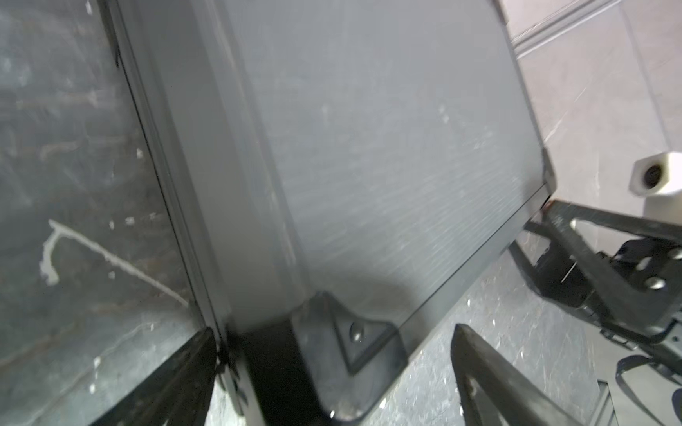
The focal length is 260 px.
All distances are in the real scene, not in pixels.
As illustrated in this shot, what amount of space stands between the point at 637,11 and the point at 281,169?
0.801 metres

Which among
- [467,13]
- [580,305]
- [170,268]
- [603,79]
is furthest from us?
[603,79]

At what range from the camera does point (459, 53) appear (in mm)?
159

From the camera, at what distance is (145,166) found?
0.458ft

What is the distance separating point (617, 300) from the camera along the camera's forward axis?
0.509ft

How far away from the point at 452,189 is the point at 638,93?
2.209 ft

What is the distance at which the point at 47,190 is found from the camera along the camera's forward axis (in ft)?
0.378

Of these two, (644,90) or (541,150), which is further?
(644,90)

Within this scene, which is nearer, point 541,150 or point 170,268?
point 170,268

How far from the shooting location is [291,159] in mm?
79

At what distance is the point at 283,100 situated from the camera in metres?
0.080

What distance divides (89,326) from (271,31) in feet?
0.468

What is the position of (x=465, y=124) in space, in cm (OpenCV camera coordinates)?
(7.1, -4.8, 15.0)

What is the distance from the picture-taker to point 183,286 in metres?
0.143

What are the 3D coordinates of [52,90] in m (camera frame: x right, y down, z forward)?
(-0.140, -0.056, 0.120)

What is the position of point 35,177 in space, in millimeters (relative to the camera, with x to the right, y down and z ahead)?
(-138, -15, 113)

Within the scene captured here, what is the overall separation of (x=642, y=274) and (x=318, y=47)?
0.211 m

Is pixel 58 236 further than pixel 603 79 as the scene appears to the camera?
No

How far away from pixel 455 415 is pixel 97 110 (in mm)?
360

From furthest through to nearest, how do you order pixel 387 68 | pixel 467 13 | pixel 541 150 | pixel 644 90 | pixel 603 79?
1. pixel 603 79
2. pixel 644 90
3. pixel 541 150
4. pixel 467 13
5. pixel 387 68

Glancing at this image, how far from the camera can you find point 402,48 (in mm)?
121

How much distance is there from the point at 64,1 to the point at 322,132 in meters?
0.164

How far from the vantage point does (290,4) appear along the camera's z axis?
0.086m
